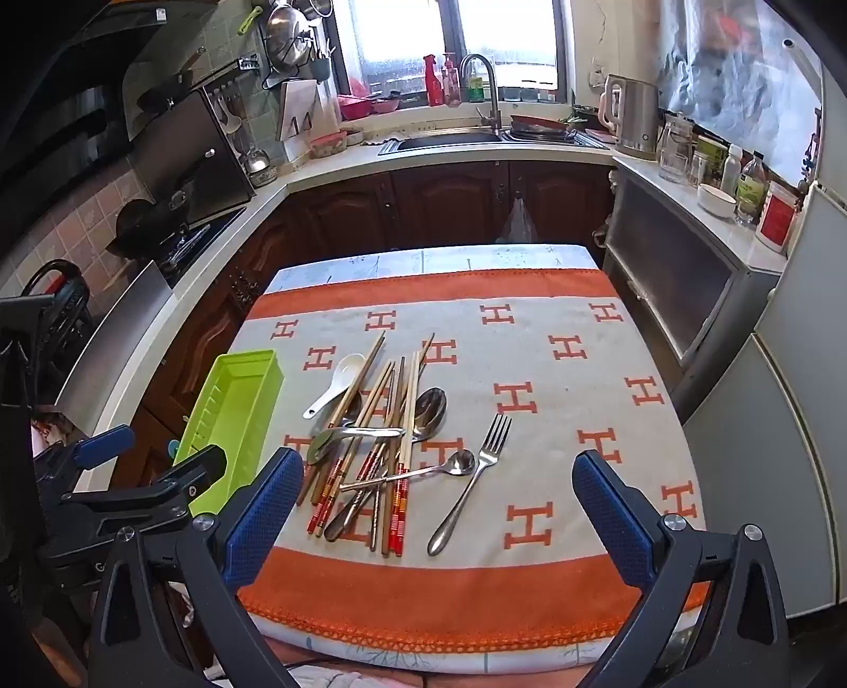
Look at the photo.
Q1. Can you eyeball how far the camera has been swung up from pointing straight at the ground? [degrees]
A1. 45

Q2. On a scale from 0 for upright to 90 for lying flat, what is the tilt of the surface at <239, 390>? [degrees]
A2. 87

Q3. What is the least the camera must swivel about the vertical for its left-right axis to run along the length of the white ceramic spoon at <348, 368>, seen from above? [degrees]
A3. 65

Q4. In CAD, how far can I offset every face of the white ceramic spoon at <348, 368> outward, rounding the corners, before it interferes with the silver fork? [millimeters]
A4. 186

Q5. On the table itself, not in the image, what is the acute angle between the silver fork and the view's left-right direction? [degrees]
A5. 60

